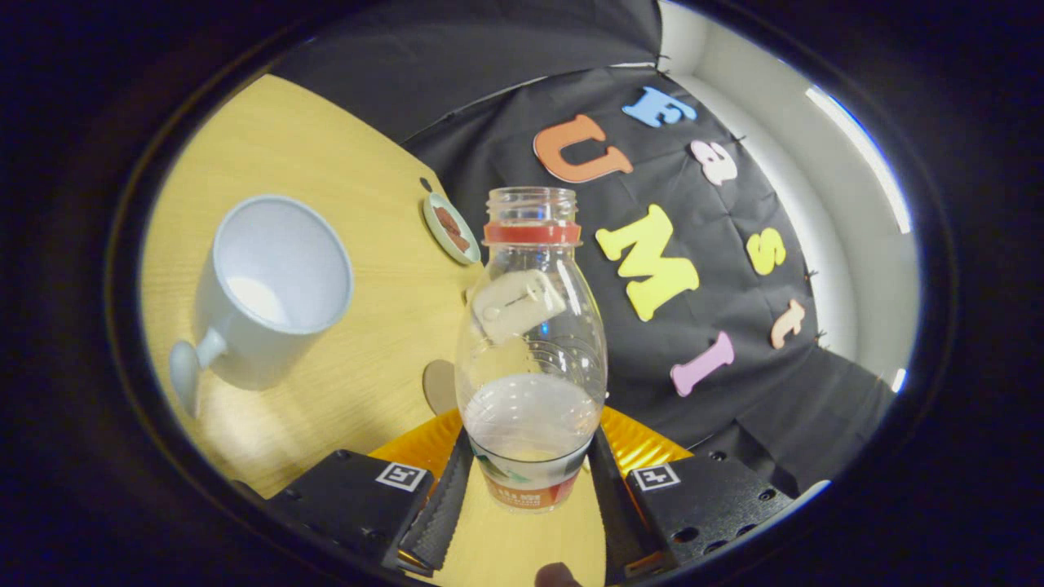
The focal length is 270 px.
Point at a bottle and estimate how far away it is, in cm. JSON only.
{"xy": [531, 347], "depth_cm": 8.8}
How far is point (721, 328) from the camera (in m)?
0.817
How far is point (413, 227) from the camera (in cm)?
48.1
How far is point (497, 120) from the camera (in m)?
0.791
